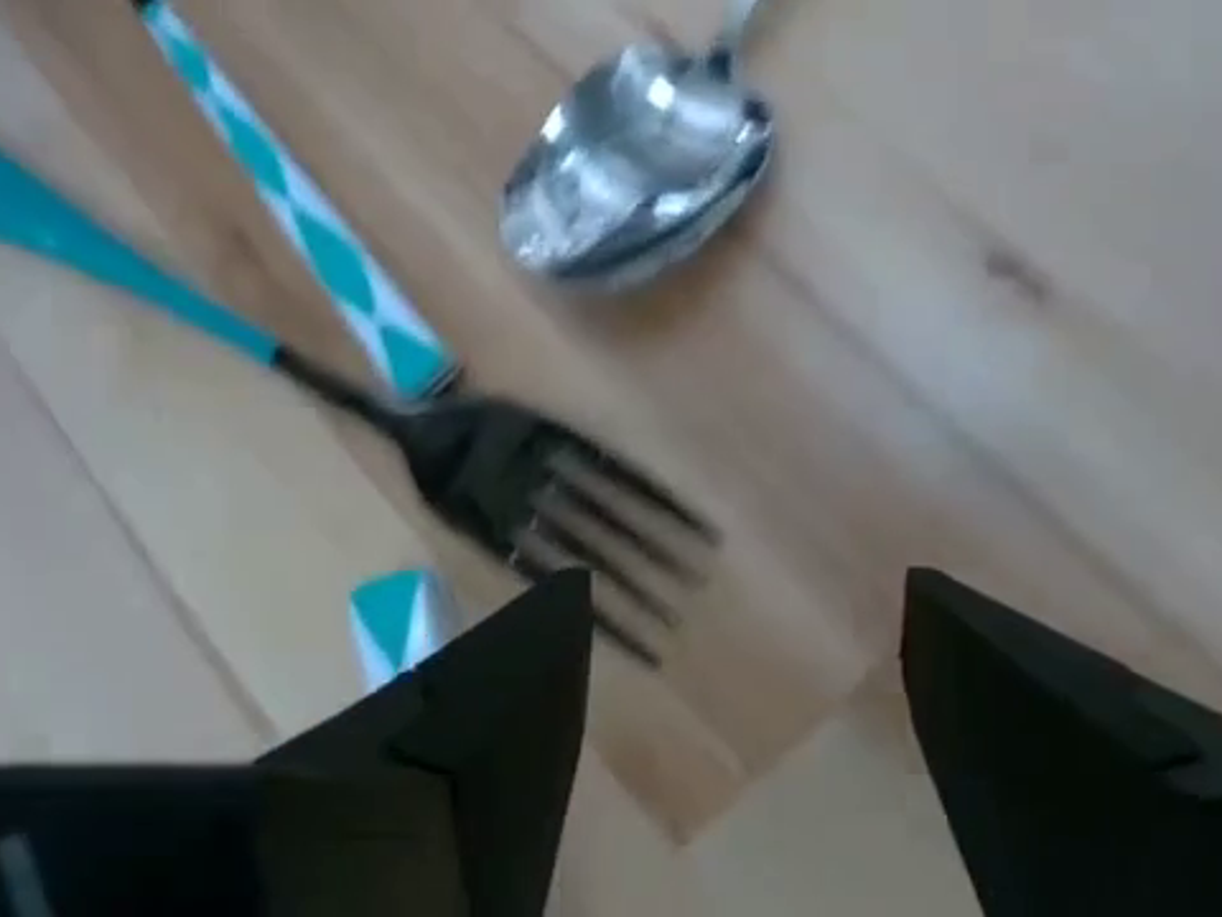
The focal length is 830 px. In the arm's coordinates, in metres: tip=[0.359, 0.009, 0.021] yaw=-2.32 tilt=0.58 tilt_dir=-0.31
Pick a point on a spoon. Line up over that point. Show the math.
Spoon: at (653, 136)
Where the gripper would land: (781, 598)
Error right in the picture: about -0.017 m
Error up in the picture: about 0.071 m
Picture right, in the arm's axes = (cos(yaw), sin(yaw)) = (cos(-2.32), sin(-2.32)) = (-0.681, -0.732)
Picture up, in the arm's axes = (-sin(yaw), cos(yaw)) = (0.732, -0.681)
Move = error right * picture right + error up * picture up = -0.017 * (-0.681, -0.732) + 0.071 * (0.732, -0.681) = (0.064, -0.036) m
Goal = tip + move = (0.359, 0.009) + (0.064, -0.036) = (0.423, -0.027) m
Length of the move = sqrt(0.064^2 + (-0.036)^2) = 0.073 m
Lined up before moving (within 0.02 m)? 0.073 >= 0.02, so no
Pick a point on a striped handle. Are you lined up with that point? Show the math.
Striped handle: at (403, 347)
Where the gripper would land: (781, 598)
Error right in the picture: about -0.064 m
Error up in the picture: about 0.042 m
Picture right, in the arm's axes = (cos(yaw), sin(yaw)) = (cos(-2.32), sin(-2.32)) = (-0.681, -0.732)
Picture up, in the arm's axes = (-sin(yaw), cos(yaw)) = (0.732, -0.681)
Move = error right * picture right + error up * picture up = -0.064 * (-0.681, -0.732) + 0.042 * (0.732, -0.681) = (0.074, 0.018) m
Goal = tip + move = (0.359, 0.009) + (0.074, 0.018) = (0.433, 0.027) m
Length of the move = sqrt(0.074^2 + 0.018^2) = 0.076 m
Lined up (within 0.02 m)? 0.076 >= 0.02, so no
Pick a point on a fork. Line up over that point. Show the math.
Fork: at (518, 480)
Where the gripper would land: (781, 598)
Error right in the picture: about -0.044 m
Error up in the picture: about 0.019 m
Picture right, in the arm's axes = (cos(yaw), sin(yaw)) = (cos(-2.32), sin(-2.32)) = (-0.681, -0.732)
Picture up, in the arm's axes = (-sin(yaw), cos(yaw)) = (0.732, -0.681)
Move = error right * picture right + error up * picture up = -0.044 * (-0.681, -0.732) + 0.019 * (0.732, -0.681) = (0.044, 0.019) m
Goal = tip + move = (0.359, 0.009) + (0.044, 0.019) = (0.403, 0.028) m
Length of the move = sqrt(0.044^2 + 0.019^2) = 0.048 m
Lined up before moving (within 0.02 m)? 0.048 >= 0.02, so no
